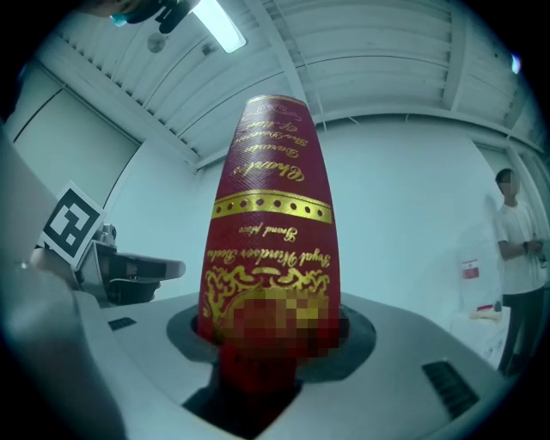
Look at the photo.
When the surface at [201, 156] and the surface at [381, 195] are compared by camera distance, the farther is the surface at [201, 156].
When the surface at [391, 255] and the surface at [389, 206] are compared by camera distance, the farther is the surface at [389, 206].
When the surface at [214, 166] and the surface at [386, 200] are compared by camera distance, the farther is the surface at [214, 166].
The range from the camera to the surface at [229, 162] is seventy-eight millimetres.
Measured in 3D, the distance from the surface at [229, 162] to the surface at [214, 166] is two thousand three hundred twenty-seven millimetres.
